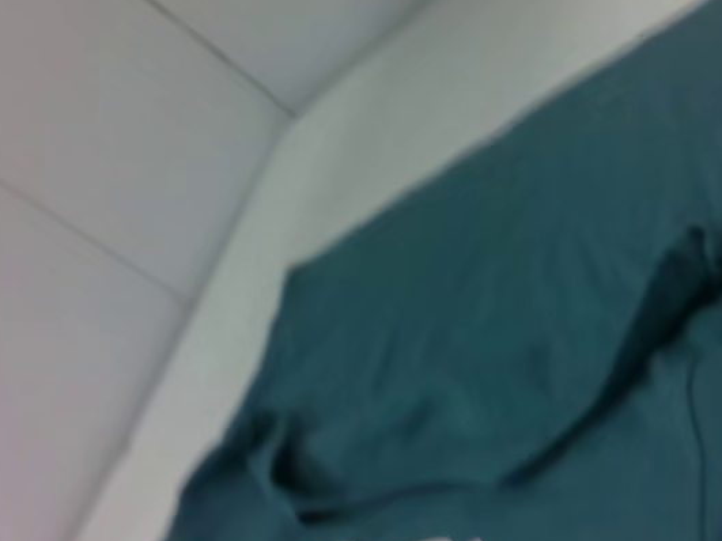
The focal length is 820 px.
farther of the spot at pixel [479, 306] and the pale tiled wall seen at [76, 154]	The pale tiled wall seen at [76, 154].
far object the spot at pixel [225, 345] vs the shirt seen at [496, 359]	The spot at pixel [225, 345].
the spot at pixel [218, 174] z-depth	46.7 inches.
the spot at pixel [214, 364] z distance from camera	35.2 inches.
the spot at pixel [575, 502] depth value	14.4 inches.
